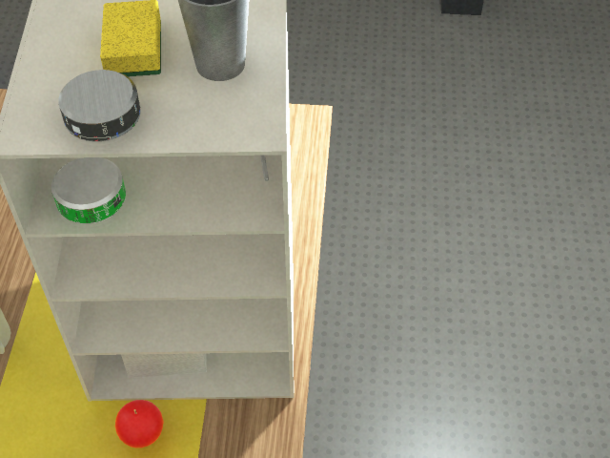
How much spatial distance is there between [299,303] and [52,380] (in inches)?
16.38

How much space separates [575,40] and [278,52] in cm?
223.3

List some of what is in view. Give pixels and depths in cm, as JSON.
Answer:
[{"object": "can", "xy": [89, 190], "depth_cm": 107.0}]

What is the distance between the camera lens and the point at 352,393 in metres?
2.21

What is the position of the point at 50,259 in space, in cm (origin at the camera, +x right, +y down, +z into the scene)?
(-33.4, 4.0, 118.1)

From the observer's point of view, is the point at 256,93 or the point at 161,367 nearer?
the point at 256,93

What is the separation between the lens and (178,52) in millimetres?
1071

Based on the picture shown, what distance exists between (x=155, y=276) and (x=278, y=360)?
31.7cm

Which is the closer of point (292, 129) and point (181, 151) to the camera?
point (181, 151)

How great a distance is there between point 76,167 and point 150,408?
41.3 centimetres

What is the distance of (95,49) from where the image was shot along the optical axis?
107.5cm

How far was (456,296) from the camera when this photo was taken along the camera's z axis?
2393 mm

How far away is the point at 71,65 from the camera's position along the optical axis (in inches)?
41.62

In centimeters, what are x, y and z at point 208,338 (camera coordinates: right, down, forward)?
(-14.0, 15.8, 130.2)

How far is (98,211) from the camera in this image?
41.97 inches

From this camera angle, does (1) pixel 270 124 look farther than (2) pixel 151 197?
No

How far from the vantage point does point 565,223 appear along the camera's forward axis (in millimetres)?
2547

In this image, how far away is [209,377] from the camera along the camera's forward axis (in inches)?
55.78
